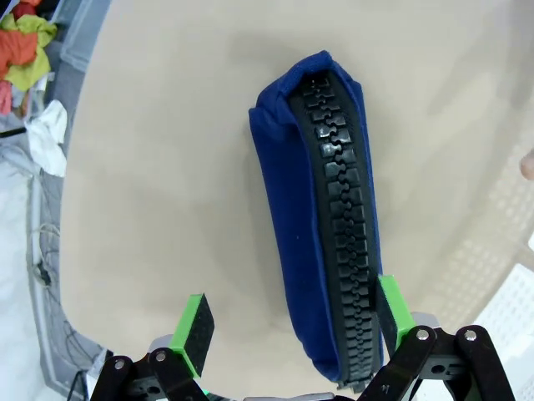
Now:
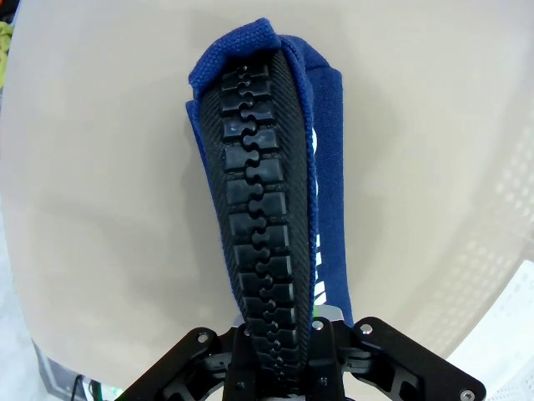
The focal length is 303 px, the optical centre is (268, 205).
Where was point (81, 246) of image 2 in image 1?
[138, 218]
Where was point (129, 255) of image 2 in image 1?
[183, 227]
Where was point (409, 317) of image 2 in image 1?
[413, 305]
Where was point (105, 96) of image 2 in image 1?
[183, 93]
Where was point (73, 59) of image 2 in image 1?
[157, 60]
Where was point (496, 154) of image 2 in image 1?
[489, 166]
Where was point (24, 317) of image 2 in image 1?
[61, 285]
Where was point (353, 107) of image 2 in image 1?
[375, 121]
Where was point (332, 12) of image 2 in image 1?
[364, 47]
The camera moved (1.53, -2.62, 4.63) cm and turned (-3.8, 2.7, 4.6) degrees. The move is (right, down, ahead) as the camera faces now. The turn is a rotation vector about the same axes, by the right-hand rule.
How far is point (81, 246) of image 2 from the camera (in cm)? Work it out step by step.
Same point in image 1: (138, 218)
Lens distortion: too large to triangulate
Depth ≈ 19.1 cm
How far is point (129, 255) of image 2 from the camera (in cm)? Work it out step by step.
Same point in image 1: (183, 227)
Lens distortion: too large to triangulate
Depth ≈ 19.3 cm
